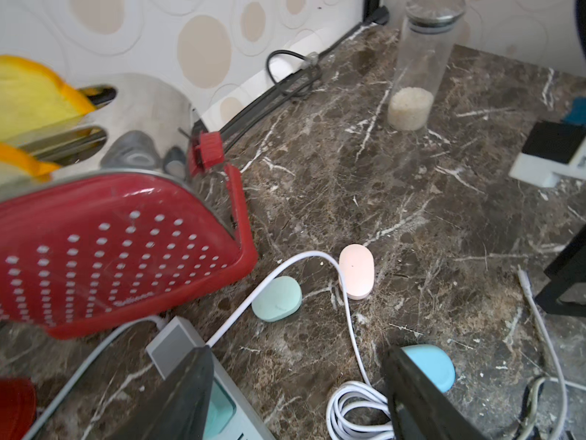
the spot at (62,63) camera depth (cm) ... 31.3
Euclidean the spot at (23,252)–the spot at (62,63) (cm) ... 25.7
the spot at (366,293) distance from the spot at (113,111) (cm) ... 29.3
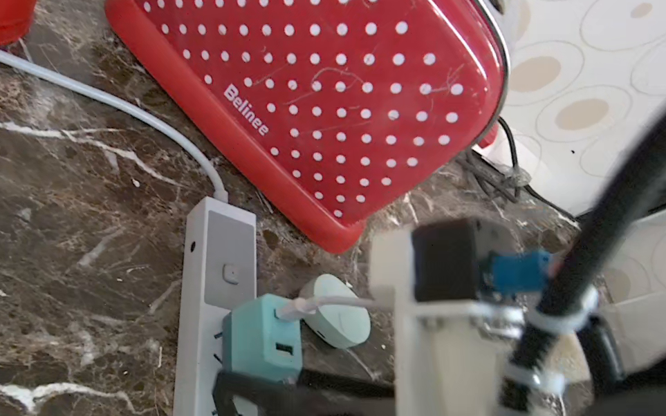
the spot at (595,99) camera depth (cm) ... 74.5
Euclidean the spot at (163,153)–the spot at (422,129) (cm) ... 18.4
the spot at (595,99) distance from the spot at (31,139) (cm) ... 71.3
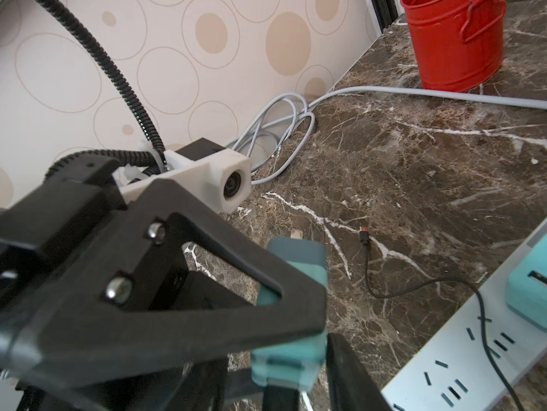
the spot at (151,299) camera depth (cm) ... 8.5
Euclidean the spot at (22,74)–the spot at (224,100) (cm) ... 30.7
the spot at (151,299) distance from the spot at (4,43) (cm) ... 49.5
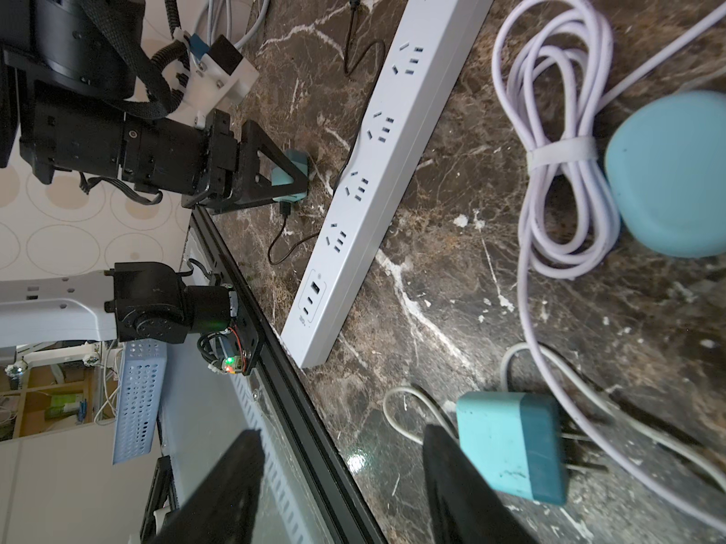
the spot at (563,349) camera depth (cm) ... 16.5
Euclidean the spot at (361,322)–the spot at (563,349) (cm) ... 14.7
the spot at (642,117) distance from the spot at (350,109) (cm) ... 22.3
